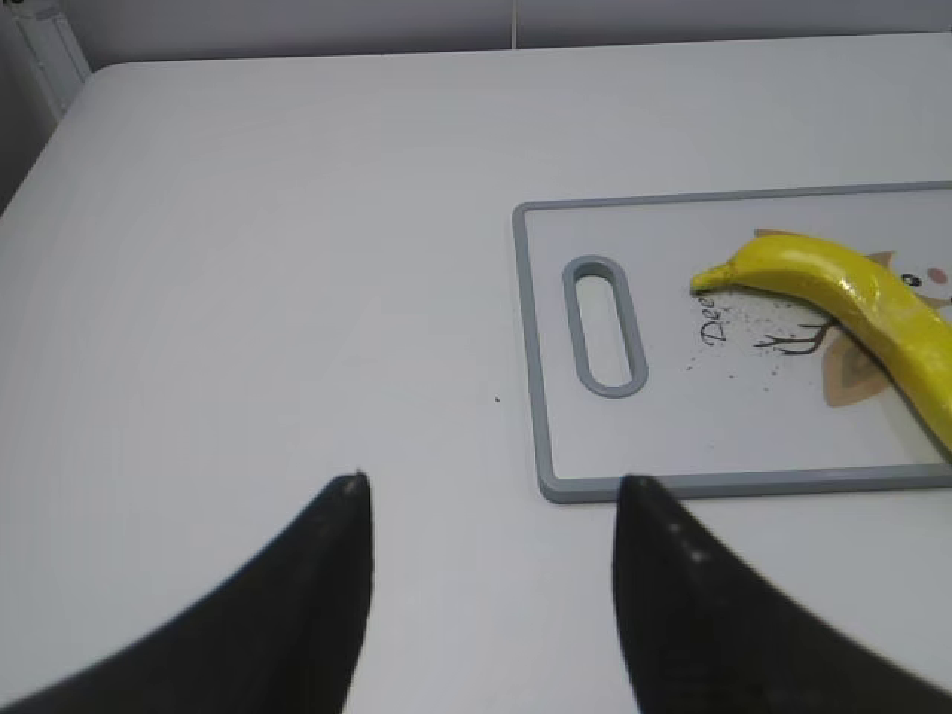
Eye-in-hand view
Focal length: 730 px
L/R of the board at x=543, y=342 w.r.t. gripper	right
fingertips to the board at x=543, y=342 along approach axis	301 mm
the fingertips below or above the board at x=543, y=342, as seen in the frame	below
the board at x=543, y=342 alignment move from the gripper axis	right by 34 mm; down by 82 mm
